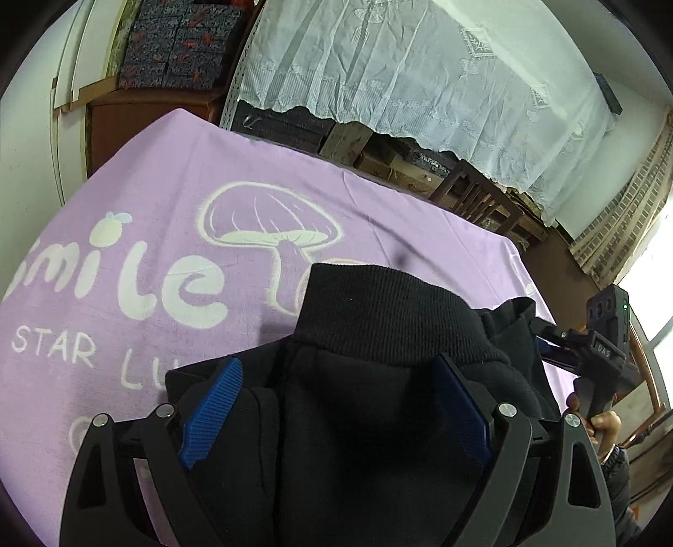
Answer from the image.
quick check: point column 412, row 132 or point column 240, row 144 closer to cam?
Point column 240, row 144 is closer to the camera.
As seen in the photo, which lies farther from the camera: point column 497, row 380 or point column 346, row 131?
Point column 346, row 131 is further.
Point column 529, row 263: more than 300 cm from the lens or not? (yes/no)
no
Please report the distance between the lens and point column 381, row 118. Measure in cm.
About 78.4 cm from the camera.
